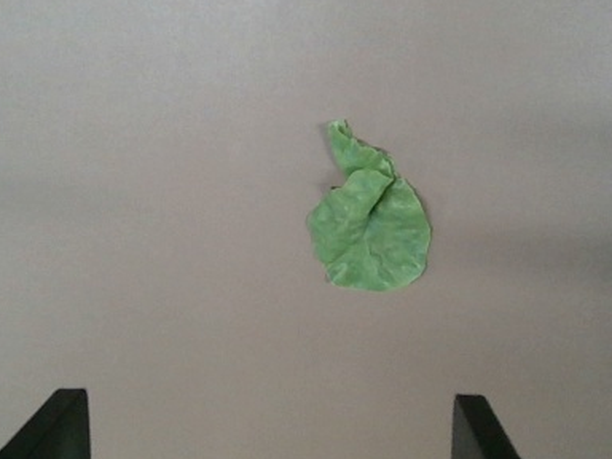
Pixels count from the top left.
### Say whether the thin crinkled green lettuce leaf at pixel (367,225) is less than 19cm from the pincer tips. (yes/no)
no

